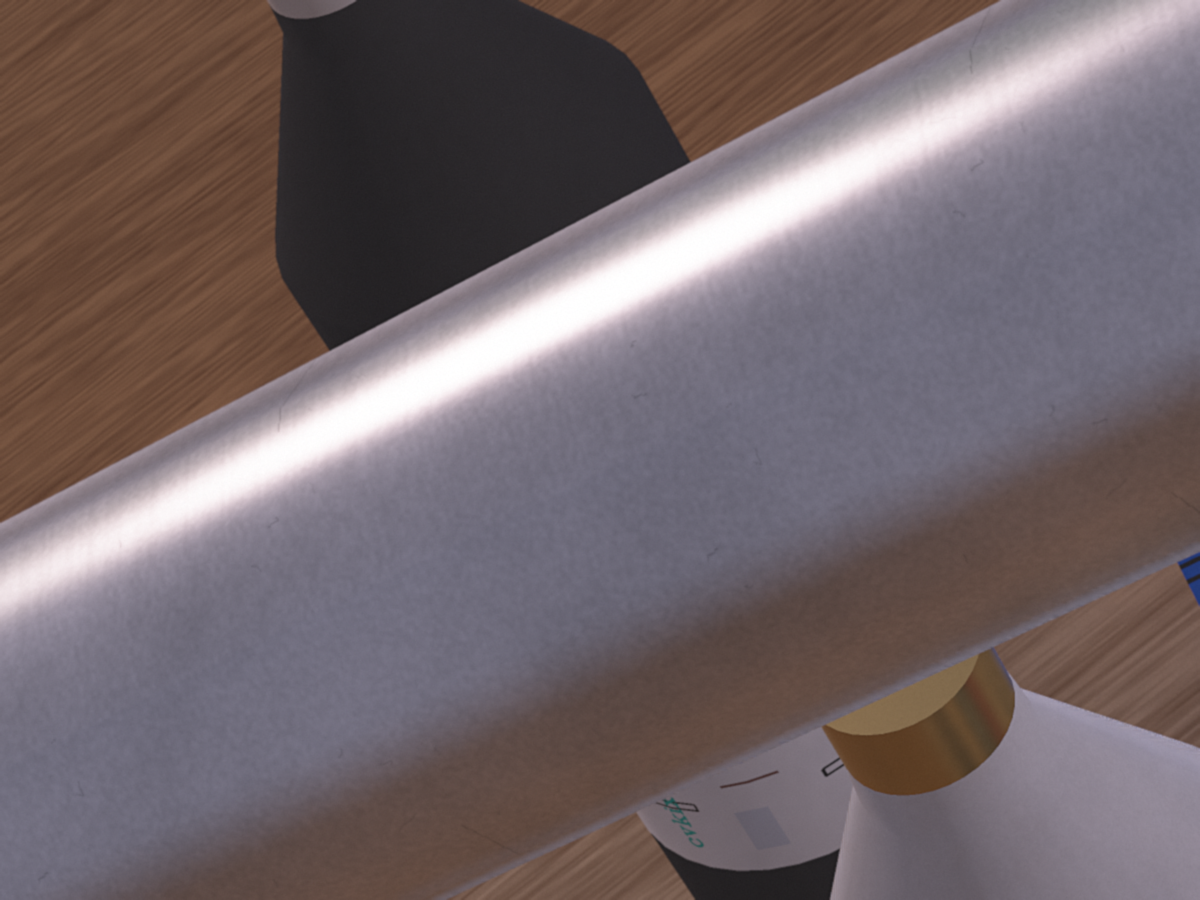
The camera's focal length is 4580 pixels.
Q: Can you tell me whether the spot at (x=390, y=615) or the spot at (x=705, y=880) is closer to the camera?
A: The spot at (x=390, y=615).
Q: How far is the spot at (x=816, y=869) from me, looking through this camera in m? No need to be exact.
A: 1.07 meters.
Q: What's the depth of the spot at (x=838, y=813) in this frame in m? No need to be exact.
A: 1.06 meters.
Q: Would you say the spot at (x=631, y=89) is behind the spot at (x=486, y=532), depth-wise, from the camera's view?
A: Yes.
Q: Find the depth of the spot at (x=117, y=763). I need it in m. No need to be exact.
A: 0.53 meters.
